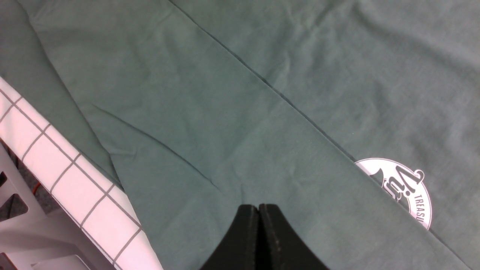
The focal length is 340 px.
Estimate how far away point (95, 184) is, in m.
0.345
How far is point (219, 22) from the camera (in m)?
0.352
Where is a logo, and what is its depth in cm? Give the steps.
Location: (400, 180)
Edges: (391, 196), (416, 169)
Span in the image = sqrt((416 - 391)**2 + (196 - 169)**2) = 37 px
Real span ~ 3.1 cm
Distance from the camera = focal length * real span / span in the image = 340 * 3.1 / 37 = 28.5 cm
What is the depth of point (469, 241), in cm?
27.5
